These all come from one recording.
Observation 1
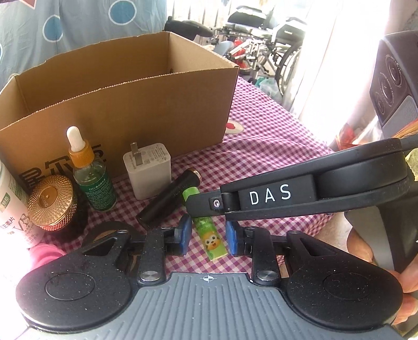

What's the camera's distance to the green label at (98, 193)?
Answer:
15.7 centimeters.
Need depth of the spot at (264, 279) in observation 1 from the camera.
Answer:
6.0 centimeters.
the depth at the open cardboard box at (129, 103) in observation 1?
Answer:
15.2 centimeters.
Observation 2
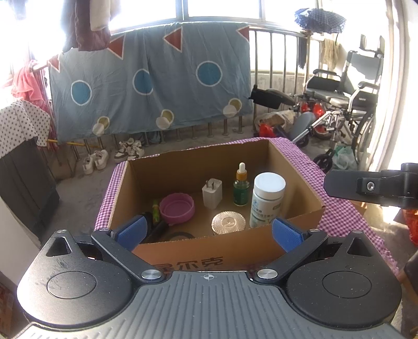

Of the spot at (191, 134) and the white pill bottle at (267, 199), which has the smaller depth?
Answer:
The white pill bottle at (267, 199).
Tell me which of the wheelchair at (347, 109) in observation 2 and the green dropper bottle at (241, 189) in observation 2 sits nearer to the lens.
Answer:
The green dropper bottle.
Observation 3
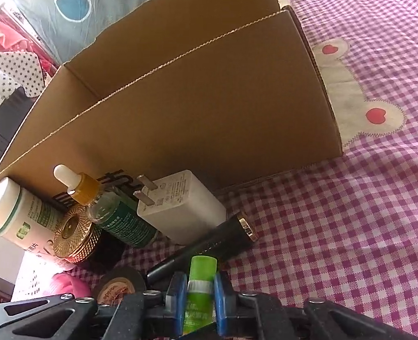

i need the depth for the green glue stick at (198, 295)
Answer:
12.0 centimeters.
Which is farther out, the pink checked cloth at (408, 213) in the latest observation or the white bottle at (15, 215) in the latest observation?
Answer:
The white bottle.
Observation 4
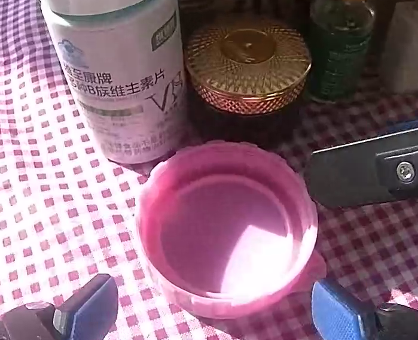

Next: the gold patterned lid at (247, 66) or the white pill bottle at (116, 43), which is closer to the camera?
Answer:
The white pill bottle.
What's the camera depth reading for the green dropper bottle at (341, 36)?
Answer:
18.7 centimeters.
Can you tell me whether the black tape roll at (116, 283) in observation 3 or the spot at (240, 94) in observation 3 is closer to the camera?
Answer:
The spot at (240, 94) in observation 3.
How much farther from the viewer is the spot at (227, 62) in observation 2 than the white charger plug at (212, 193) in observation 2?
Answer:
99.1 centimeters.
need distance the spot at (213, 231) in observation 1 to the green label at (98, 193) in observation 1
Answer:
10.7 centimeters.
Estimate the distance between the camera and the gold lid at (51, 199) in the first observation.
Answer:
13.1 centimeters.
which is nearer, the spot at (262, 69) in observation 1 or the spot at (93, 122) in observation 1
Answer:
The spot at (93, 122) in observation 1.
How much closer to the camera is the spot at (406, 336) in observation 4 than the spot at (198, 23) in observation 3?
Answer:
24.0 centimeters.
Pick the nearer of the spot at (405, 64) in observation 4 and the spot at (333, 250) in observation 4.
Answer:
The spot at (333, 250) in observation 4.
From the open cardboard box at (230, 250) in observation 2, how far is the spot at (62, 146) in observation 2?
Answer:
184.1 centimeters.
